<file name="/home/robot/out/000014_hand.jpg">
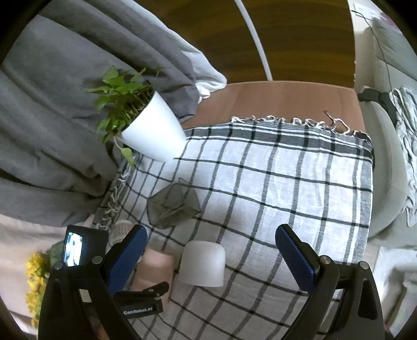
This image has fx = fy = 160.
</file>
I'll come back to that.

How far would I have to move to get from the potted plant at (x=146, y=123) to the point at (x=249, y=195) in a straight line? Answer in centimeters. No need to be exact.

24

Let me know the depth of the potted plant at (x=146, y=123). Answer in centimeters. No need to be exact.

29

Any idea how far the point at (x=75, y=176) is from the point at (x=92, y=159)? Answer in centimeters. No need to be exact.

8

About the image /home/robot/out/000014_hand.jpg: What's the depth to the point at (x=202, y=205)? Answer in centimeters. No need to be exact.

30

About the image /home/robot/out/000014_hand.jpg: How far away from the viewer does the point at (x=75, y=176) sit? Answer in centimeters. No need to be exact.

33

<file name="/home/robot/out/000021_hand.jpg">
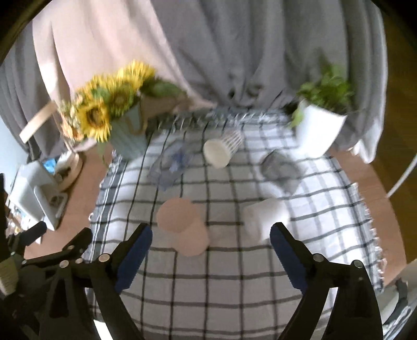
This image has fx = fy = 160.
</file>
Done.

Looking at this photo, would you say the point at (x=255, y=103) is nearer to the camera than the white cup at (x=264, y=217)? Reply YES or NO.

NO

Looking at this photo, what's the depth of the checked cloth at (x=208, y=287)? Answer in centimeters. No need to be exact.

23

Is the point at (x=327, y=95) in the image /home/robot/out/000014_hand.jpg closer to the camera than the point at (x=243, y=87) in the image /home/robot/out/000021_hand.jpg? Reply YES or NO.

YES

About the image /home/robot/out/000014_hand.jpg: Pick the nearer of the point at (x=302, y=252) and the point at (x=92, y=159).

point at (x=302, y=252)

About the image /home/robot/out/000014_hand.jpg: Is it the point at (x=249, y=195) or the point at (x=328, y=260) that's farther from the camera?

point at (x=249, y=195)

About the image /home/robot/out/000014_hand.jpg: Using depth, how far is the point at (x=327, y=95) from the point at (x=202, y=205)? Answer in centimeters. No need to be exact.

40

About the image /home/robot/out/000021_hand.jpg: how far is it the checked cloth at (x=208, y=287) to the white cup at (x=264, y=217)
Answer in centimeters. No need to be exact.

15

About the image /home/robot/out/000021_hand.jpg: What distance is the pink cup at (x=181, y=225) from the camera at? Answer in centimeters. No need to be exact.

20

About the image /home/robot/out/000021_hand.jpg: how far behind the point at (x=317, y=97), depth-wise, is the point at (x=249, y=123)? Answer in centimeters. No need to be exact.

23

